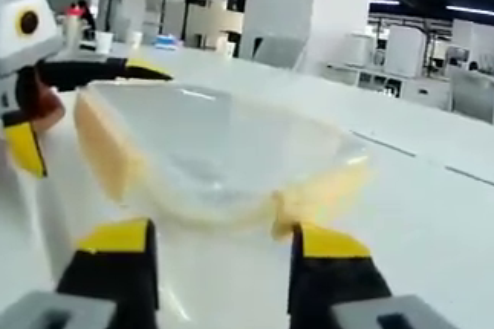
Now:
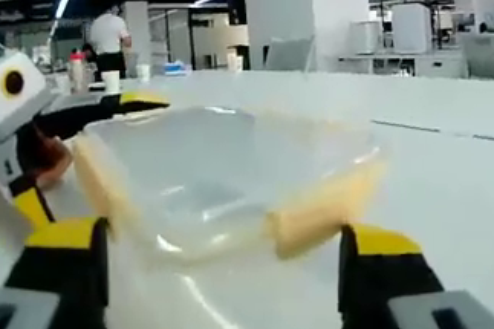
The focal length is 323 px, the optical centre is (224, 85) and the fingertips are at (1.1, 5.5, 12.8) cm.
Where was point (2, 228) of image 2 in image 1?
out of view
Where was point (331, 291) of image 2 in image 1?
[288, 287]
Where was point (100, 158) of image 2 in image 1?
[109, 116]
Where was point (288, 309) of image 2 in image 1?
[237, 299]
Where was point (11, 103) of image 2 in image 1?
[21, 41]
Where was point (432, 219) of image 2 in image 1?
[394, 235]
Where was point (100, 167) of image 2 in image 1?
[111, 125]
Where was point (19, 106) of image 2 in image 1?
[27, 46]
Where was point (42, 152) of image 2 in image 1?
[36, 99]
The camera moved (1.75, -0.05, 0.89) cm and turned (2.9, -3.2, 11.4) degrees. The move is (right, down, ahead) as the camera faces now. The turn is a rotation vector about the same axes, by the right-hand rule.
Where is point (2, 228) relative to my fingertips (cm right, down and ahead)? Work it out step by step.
In image 1: out of view, so can't triangulate
Depth ≈ 21.2 cm
Right of the camera ≈ -19.5 cm
Down from the camera ≈ 12.6 cm
Offset = (right, down, depth) - fingertips = (-19.5, 12.6, 21.2) - (1.1, 5.5, 12.8) = (-20.6, 7.1, 8.4) cm
If I closed now, would that point be between the fingertips? no
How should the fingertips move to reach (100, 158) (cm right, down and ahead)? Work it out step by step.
In image 1: (109, 116)
Lens distortion: too large to triangulate
Depth ≈ 15.3 cm
Right of the camera ≈ -6.3 cm
Down from the camera ≈ 3.7 cm
Offset = (right, down, depth) - fingertips = (-6.3, 3.7, 15.3) - (1.1, 5.5, 12.8) = (-7.4, -1.8, 2.5) cm
If I closed now, would that point be between the fingertips? no
